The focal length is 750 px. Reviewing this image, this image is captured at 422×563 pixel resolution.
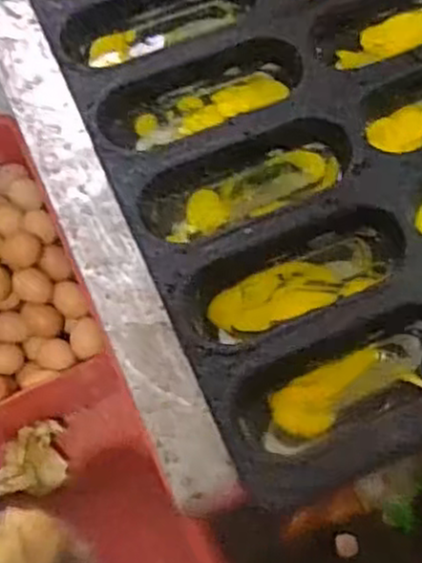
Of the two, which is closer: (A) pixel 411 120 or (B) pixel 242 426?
(B) pixel 242 426

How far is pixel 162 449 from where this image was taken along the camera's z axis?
586mm

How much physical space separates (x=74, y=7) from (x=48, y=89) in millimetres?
78

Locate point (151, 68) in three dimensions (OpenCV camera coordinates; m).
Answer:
(-0.050, -0.188, 0.696)

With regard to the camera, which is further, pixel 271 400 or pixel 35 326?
pixel 35 326

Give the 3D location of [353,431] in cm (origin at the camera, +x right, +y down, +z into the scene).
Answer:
(11.1, 11.7, 57.3)

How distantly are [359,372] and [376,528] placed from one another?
742mm

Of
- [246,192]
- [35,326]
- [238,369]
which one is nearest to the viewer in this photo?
[238,369]

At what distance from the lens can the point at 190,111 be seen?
0.703 meters

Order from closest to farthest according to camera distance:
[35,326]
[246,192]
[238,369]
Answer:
[238,369]
[246,192]
[35,326]

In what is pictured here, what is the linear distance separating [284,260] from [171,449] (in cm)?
17.9

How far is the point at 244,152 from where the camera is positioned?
0.664 meters

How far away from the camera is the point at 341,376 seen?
581mm

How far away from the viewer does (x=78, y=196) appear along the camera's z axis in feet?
2.265

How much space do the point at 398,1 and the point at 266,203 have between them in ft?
0.785

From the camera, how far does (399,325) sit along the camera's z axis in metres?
0.584

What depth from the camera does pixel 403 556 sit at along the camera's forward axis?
1200mm

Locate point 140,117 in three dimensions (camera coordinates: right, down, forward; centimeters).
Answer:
(-6.0, -14.5, 69.7)

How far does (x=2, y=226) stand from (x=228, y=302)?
462 mm

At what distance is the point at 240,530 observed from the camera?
123.2 cm

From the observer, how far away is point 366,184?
2.080 ft

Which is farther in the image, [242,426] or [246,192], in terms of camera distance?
[246,192]

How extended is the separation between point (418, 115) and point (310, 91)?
101mm
